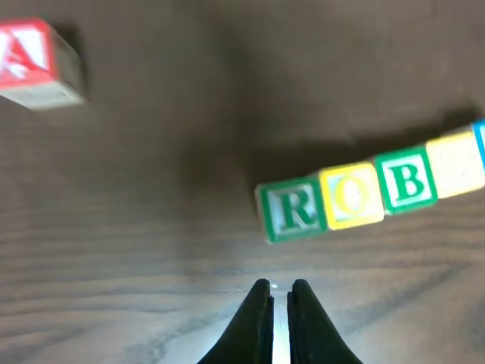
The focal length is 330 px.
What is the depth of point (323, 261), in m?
0.190
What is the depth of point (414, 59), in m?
0.210
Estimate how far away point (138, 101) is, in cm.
18.4
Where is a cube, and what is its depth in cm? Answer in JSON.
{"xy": [26, 61], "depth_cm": 14.8}
